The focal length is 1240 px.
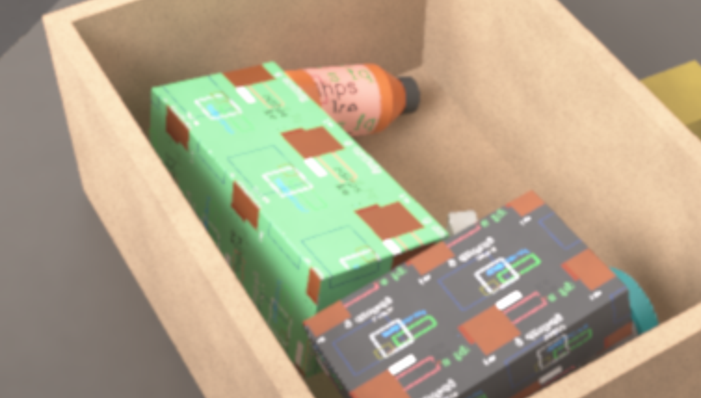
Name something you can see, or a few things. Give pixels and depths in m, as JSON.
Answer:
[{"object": "box", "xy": [285, 196], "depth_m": 0.746}, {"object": "bottle", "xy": [359, 95], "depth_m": 0.920}]

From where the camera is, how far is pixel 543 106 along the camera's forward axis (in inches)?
34.04

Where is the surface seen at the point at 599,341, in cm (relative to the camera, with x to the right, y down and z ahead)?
(13.5, 7.7, 66.8)

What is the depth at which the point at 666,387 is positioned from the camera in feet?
2.244

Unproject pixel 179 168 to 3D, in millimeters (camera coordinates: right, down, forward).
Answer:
(-110, -20, 814)

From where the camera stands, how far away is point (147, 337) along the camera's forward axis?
851 mm

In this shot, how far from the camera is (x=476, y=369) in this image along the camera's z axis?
2.099 feet

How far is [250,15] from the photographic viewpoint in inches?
34.56

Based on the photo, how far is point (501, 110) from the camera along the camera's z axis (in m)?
0.925

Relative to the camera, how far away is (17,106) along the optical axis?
98.8 centimetres

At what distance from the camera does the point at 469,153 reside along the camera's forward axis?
37.61 inches
